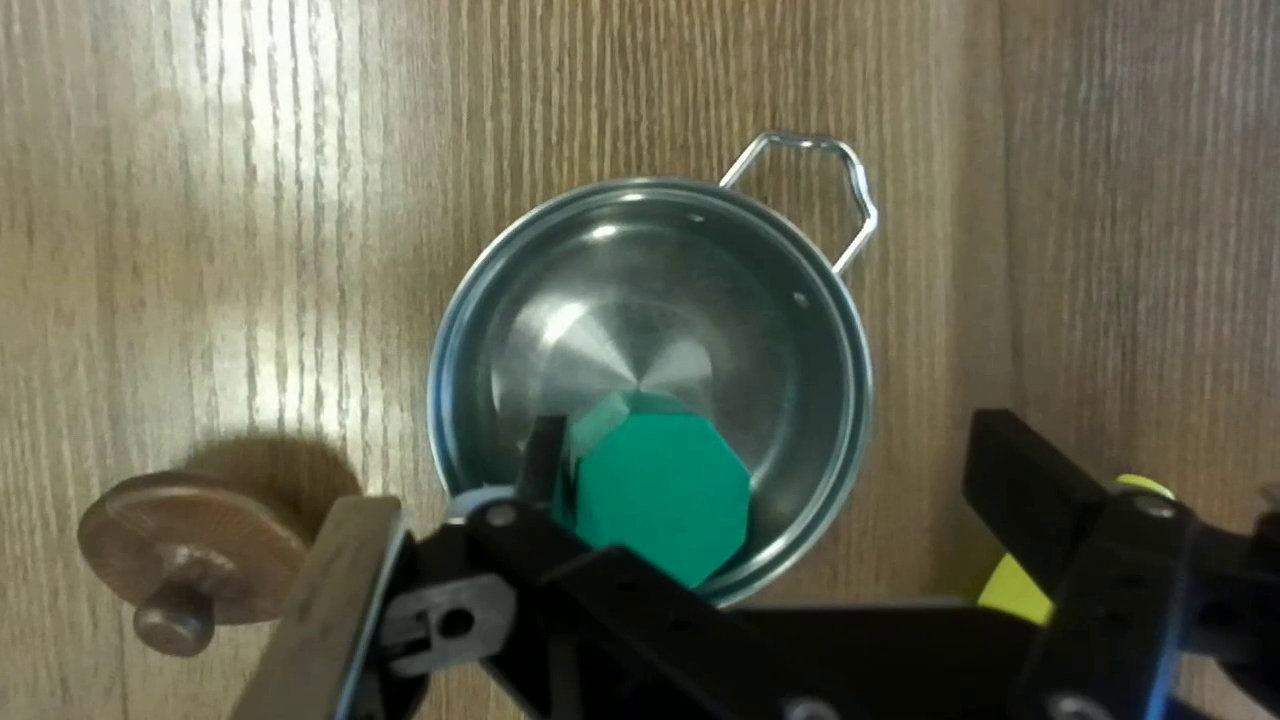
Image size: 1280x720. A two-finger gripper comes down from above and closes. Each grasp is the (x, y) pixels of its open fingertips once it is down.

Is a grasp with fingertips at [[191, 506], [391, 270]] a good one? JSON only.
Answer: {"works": false, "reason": "finger_hits_object"}

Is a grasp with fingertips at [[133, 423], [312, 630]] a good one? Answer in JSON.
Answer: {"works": true}

